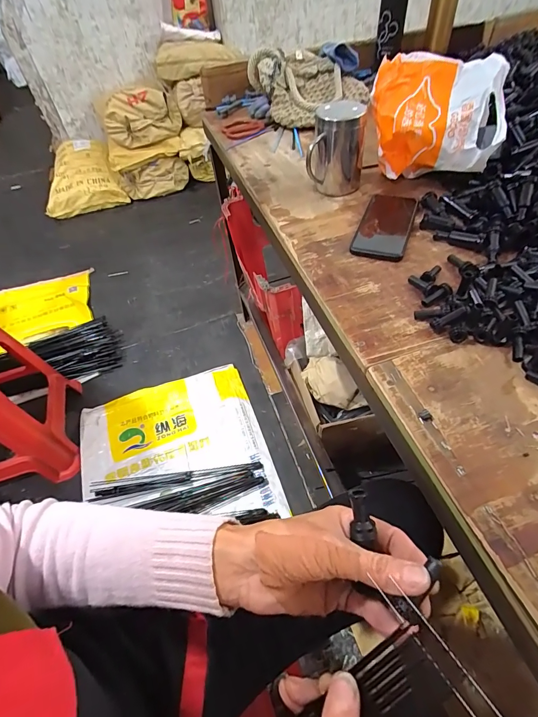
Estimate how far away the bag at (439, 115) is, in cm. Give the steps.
Opposite edges: (372, 113), (505, 113)
Physical span ≈ 21.0 cm
Span in pixels = 505 - 372 = 133 px
Focal length ≈ 360 px
Depth = focal length * physical span / span in pixels = 360 * 21.0 / 133 = 56.8 cm
